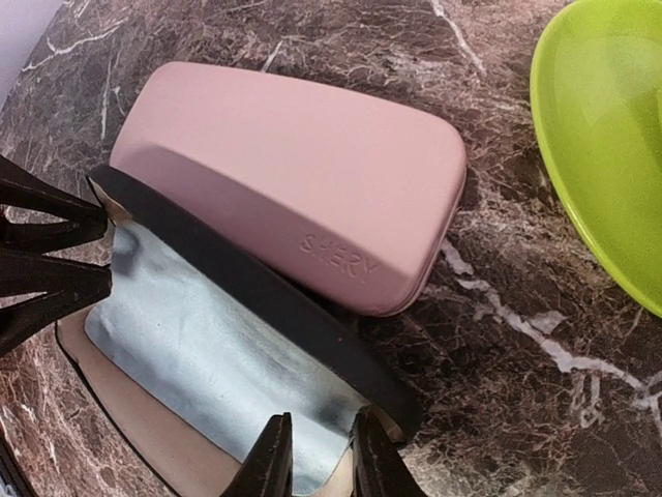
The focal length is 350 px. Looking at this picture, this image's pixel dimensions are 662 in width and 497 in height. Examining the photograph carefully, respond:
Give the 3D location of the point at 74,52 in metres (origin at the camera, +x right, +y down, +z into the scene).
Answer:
(-0.260, -0.207, 0.272)

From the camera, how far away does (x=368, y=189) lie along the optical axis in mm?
108

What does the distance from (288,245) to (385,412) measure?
6.0 cm

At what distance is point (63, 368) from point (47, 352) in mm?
28

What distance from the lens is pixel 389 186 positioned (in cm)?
10.6

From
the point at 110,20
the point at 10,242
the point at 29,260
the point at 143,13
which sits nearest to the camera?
the point at 29,260

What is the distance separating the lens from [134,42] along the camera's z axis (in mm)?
225

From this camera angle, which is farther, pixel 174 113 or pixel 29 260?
pixel 174 113

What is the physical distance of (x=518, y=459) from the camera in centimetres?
10.3

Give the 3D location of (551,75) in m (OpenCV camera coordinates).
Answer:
(0.089, -0.067, 0.106)

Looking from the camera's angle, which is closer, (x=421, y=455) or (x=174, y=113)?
(x=421, y=455)

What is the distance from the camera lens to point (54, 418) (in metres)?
0.193

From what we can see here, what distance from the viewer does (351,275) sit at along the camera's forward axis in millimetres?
105

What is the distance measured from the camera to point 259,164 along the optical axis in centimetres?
12.2

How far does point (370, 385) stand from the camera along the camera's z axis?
2.91 inches

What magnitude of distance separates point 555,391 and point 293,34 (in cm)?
20.7

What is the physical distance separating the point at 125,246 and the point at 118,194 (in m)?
0.051

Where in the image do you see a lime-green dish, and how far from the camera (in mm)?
(610, 136), 105 mm
